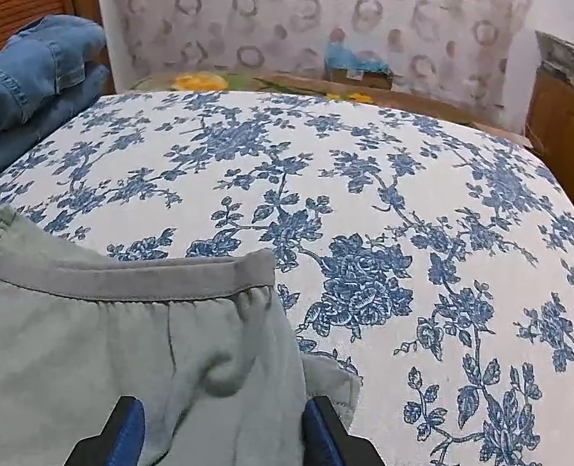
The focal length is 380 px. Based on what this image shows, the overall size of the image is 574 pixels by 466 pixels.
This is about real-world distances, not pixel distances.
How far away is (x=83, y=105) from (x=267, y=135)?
0.237 metres

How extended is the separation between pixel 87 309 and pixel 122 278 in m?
0.021

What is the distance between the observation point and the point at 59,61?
311 mm

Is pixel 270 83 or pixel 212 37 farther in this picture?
pixel 212 37

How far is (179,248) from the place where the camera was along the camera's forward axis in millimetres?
194

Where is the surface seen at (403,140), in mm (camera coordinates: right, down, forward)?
(106, -85, 323)

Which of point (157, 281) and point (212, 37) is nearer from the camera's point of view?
point (157, 281)

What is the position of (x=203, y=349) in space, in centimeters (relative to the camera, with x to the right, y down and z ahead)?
(-2.9, 4.0, 12.5)

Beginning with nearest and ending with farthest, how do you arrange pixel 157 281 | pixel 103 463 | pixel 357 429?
pixel 103 463 → pixel 357 429 → pixel 157 281

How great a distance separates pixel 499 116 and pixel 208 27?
65.89 inches

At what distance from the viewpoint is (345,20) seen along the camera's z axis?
1.788 meters

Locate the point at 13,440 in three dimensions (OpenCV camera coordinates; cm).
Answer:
(-9.8, 7.2, 9.5)

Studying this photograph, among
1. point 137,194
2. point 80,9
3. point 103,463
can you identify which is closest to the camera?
point 103,463

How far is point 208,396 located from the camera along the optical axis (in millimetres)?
114

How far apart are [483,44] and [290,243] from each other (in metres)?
2.081

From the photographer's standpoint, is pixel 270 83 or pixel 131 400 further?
pixel 270 83

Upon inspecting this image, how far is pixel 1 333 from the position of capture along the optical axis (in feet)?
0.429

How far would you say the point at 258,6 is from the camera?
1814 millimetres

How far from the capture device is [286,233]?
0.208 meters

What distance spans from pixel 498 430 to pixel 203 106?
362 millimetres

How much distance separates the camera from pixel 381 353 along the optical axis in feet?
0.493

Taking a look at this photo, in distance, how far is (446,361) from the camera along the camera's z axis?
14.8cm

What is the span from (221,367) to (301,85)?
4.524 feet
